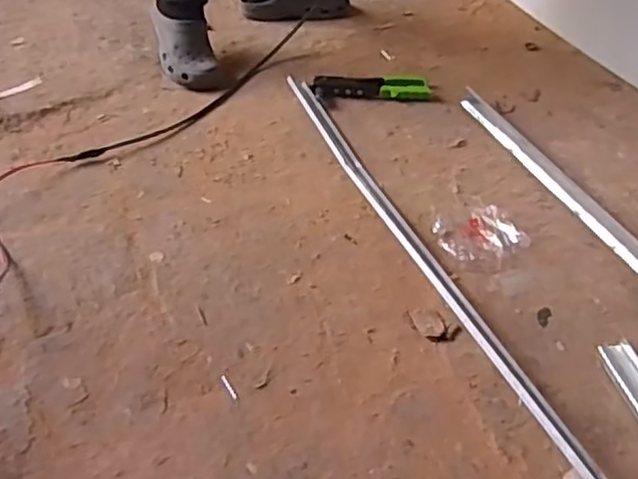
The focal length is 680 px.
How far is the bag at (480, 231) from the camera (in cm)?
110.9
